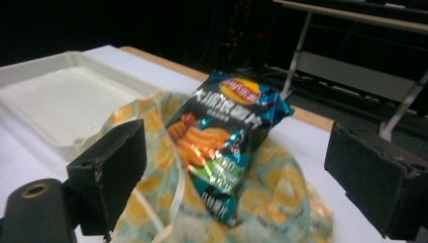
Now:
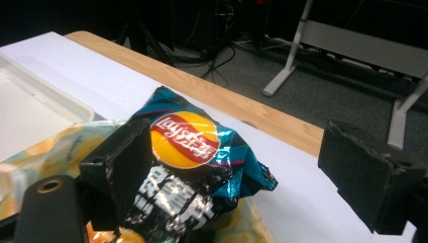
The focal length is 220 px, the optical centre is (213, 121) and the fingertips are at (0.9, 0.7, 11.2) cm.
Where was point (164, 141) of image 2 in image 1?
[229, 90]
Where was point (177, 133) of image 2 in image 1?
[236, 87]
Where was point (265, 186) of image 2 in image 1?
[288, 113]
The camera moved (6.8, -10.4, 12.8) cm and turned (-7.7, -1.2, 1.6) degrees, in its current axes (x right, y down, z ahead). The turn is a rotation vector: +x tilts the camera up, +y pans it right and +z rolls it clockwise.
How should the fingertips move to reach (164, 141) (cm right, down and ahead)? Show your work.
In image 1: (229, 90)
Lens distortion: small
Corrected for the turn = (229, 90) rotated by (7.7, 1.2, -1.6) degrees = (233, 58)
Parallax in y = 58 − 141 = -83 px
Pixels from centre = 58 − 121 = -63 px
Depth = (focal length × move down − pixels from centre × move ahead) / parallax = (220 × (-10.4) − (-63) × 12.8) / (-83) = (-2288 − (-806.4)) / (-83) = -1481.6 / (-83) = 17.9 cm
Right of the camera = (x − centre x) × depth / focal length = (164 − 213) × 17.9 / 220 = -4.0 cm
Down from the camera = (y − centre y) × depth / focal length = (141 − 121) × 17.9 / 220 = 1.6 cm
From the fingertips = (right, down, depth) − fingertips = (-4.0, 1.6, 17.9) − (0.9, 0.7, 11.2) = (-4.9, 0.9, 6.7) cm
Between the fingers? no
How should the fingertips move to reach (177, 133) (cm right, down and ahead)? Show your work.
In image 1: (236, 87)
Lens distortion: small
Corrected for the turn = (236, 87) rotated by (7.7, 1.2, -1.6) degrees = (240, 55)
Parallax in y = 55 − 133 = -78 px
Pixels from centre = 55 − 121 = -66 px
Depth = (focal length × move down − pixels from centre × move ahead) / parallax = (220 × (-10.4) − (-66) × 12.8) / (-78) = (-2288 − (-844.8)) / (-78) = -1443.2 / (-78) = 18.5 cm
Right of the camera = (x − centre x) × depth / focal length = (177 − 213) × 18.5 / 220 = -3.0 cm
Down from the camera = (y − centre y) × depth / focal length = (133 − 121) × 18.5 / 220 = 1.0 cm
From the fingertips = (right, down, depth) − fingertips = (-3.0, 1.0, 18.5) − (0.9, 0.7, 11.2) = (-3.9, 0.3, 7.3) cm
Between the fingers? no
